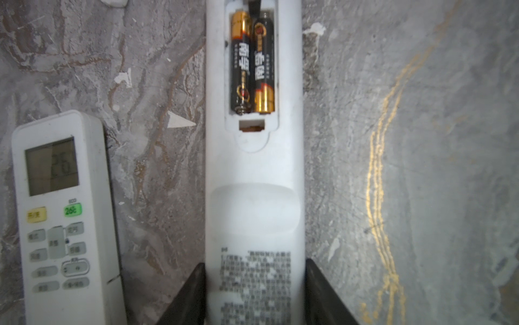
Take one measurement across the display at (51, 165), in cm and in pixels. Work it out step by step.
Actual size ~ 2.7 cm
Edge pixels: (47, 144), (56, 190)
Apparent size = sqrt((56 - 47)**2 + (190 - 144)**2) = 47 px
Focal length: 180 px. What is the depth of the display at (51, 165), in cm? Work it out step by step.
Depth = focal length * actual size / apparent size = 180 * 2.7 / 47 = 10.3 cm
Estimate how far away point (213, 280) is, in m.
0.084
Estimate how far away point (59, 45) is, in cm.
13.0
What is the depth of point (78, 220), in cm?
10.3
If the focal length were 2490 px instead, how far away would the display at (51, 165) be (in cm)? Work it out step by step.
Depth = focal length * actual size / apparent size = 2490 * 2.7 / 47 = 143.0 cm
